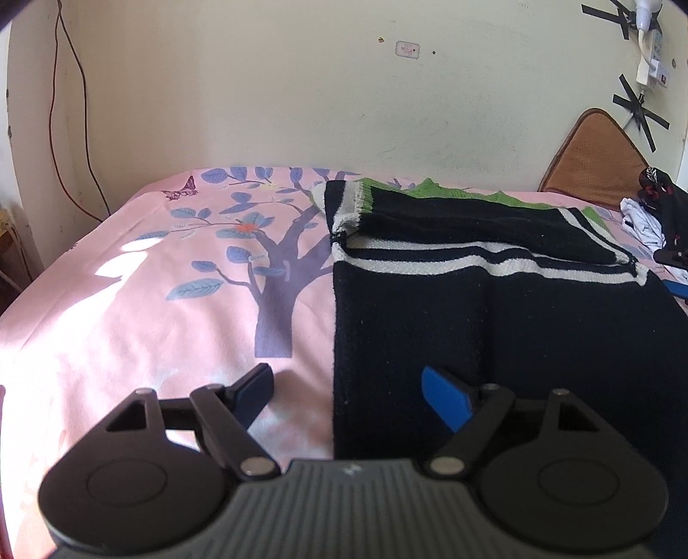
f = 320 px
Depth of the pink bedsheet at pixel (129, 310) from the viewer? 197 mm
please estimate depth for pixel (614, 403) 142 mm
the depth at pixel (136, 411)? 77 mm
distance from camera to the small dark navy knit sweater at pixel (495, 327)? 197 mm
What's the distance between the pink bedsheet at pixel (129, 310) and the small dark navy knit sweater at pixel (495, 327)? 260 mm
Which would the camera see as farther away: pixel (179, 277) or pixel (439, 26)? pixel (439, 26)
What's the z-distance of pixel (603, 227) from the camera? 347 mm
